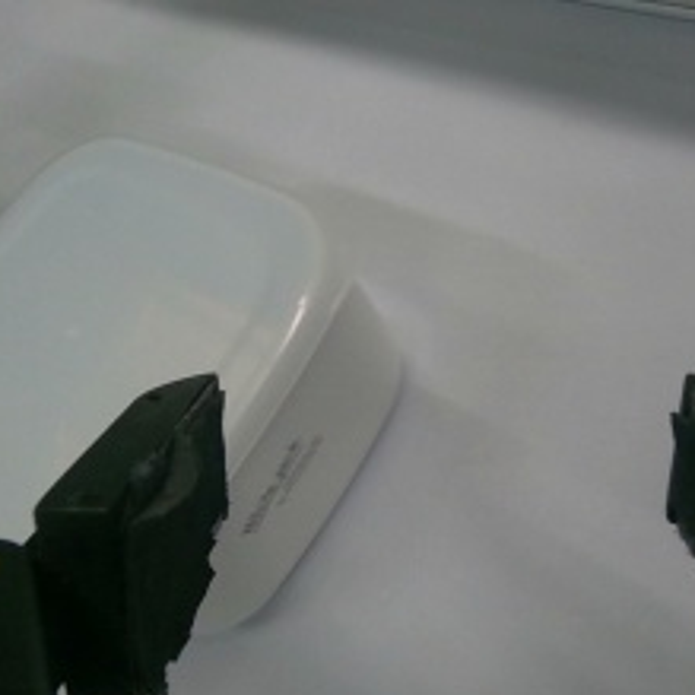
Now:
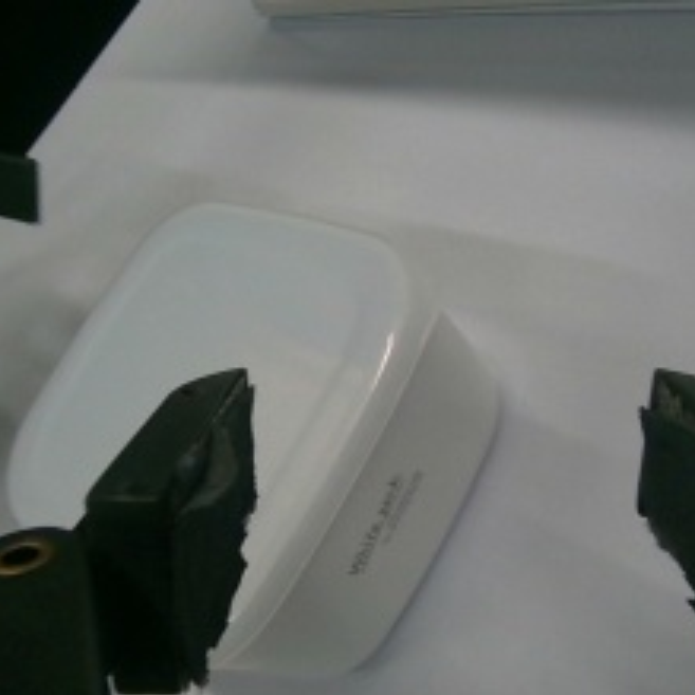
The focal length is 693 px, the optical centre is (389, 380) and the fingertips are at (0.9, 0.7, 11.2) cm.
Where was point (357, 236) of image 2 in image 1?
[274, 194]
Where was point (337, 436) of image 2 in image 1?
[241, 395]
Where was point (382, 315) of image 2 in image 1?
[294, 279]
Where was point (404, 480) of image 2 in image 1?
[303, 445]
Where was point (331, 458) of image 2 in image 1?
[233, 417]
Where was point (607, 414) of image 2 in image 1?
[514, 394]
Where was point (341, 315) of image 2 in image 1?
[252, 274]
